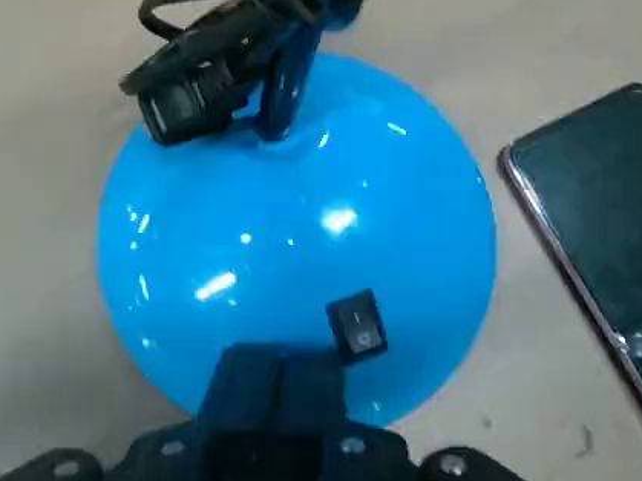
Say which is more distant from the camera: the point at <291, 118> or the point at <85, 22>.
point at <85, 22>
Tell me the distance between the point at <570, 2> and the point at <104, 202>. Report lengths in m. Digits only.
0.209
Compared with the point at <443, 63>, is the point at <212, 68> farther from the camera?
No.
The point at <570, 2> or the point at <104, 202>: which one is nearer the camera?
point at <104, 202>
